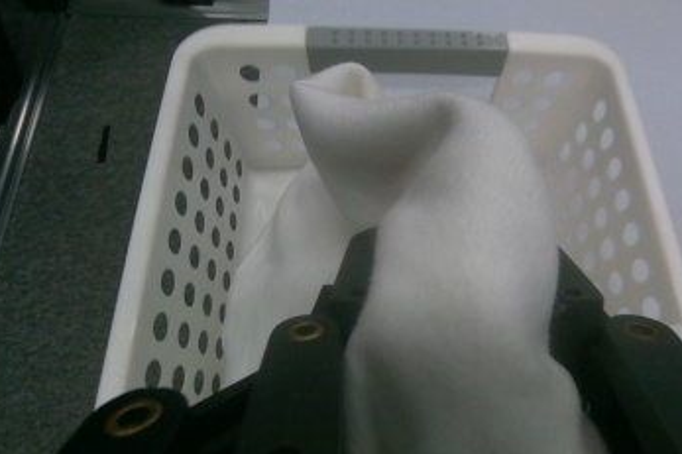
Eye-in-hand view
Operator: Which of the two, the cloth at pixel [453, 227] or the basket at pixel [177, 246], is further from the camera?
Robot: The basket
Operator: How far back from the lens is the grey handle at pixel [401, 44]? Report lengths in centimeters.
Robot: About 16.6 cm
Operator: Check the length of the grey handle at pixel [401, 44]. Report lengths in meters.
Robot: About 0.078 m
